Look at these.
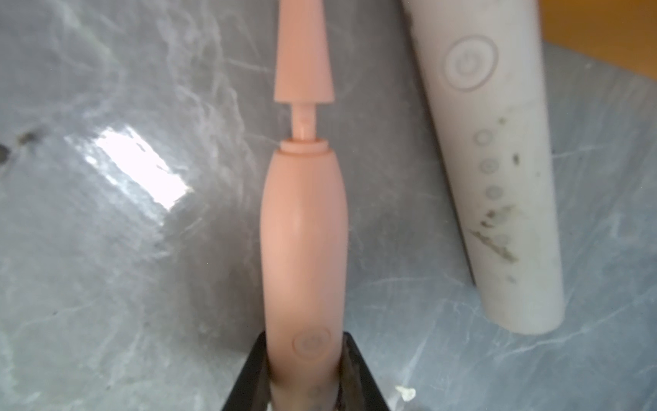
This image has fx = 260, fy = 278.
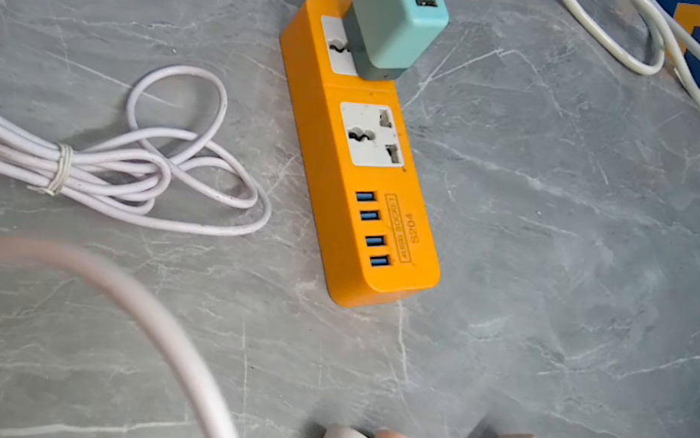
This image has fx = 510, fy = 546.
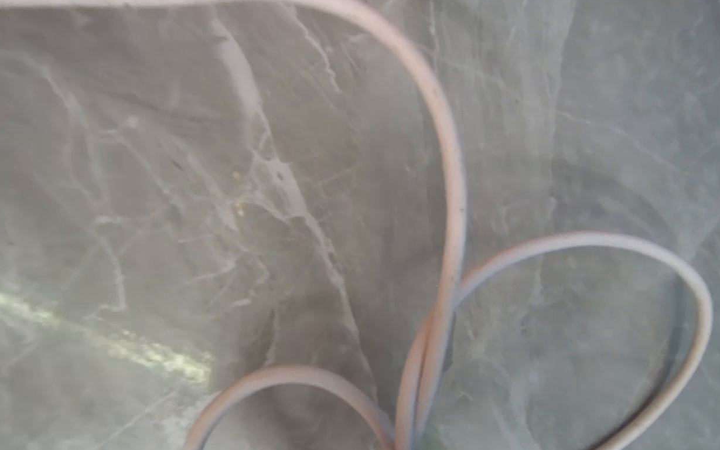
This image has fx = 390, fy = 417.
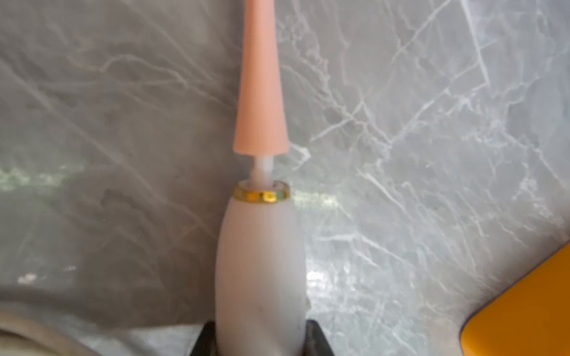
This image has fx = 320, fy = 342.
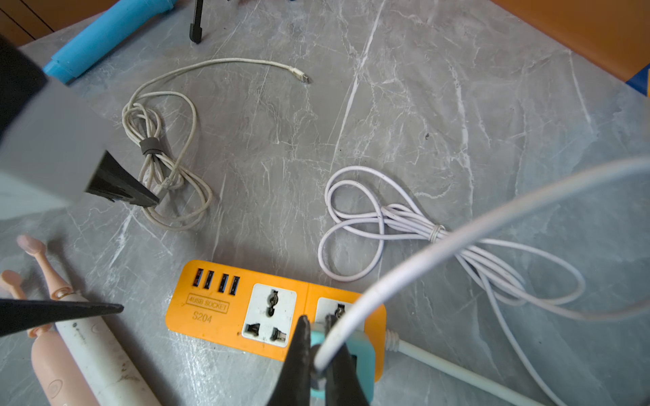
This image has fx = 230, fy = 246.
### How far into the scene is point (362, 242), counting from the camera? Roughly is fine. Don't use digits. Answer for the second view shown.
Twenty-five centimetres

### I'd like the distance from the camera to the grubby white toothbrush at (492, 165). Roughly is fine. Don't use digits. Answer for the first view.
Seven centimetres

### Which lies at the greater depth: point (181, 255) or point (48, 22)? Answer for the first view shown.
Point (181, 255)

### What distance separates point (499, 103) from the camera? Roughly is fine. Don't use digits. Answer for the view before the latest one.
Twelve centimetres

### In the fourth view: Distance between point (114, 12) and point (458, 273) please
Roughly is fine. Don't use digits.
Fifteen centimetres

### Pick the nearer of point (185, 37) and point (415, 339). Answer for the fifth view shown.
Point (415, 339)

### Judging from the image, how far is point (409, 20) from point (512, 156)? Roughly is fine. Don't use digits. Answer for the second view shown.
Sixteen centimetres

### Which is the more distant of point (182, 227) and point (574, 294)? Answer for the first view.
Point (574, 294)

